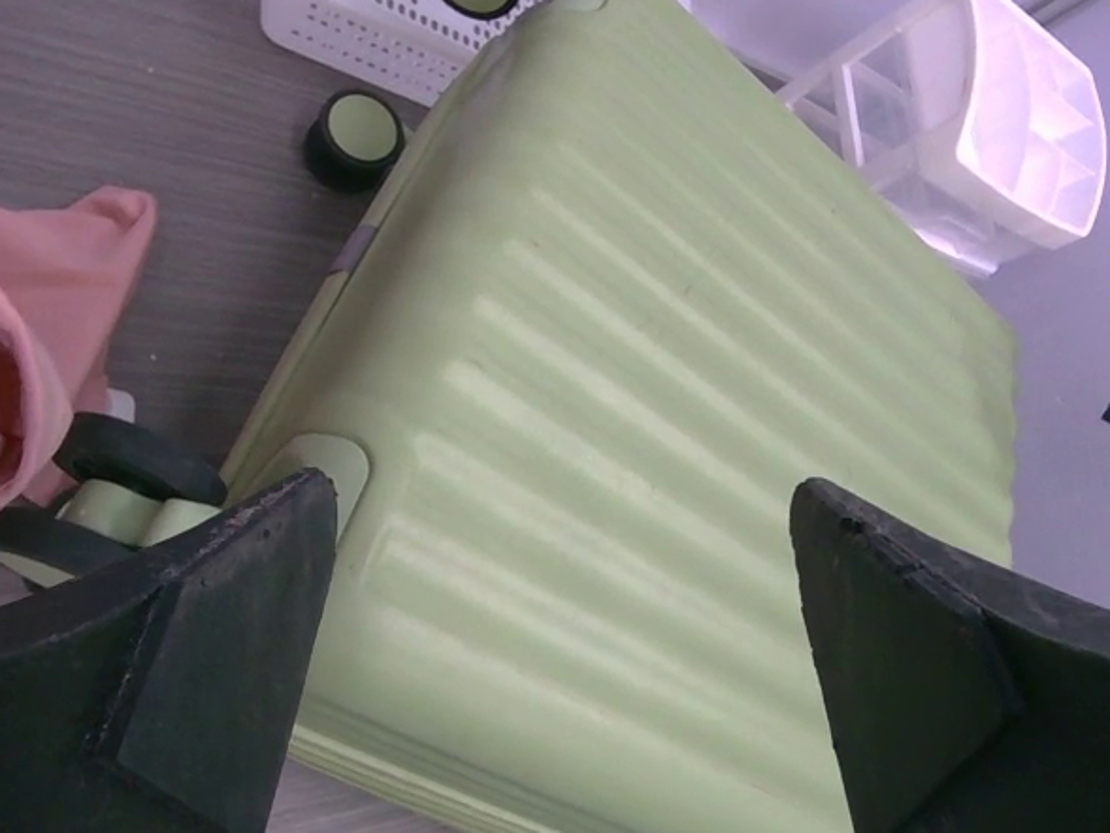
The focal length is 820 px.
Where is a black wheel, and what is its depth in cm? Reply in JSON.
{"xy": [112, 451], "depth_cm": 24.7}
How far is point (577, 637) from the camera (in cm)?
28.8
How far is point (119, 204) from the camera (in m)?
0.446
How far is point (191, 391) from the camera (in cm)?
46.6
